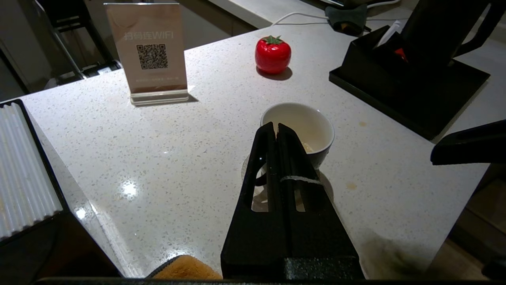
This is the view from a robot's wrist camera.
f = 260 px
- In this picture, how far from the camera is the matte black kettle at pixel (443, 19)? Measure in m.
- 0.530 metres
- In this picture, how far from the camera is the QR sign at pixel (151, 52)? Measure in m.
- 0.419 metres
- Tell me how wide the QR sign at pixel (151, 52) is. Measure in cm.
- 4.4 centimetres
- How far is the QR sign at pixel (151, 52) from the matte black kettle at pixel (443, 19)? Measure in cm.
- 58.6 centimetres
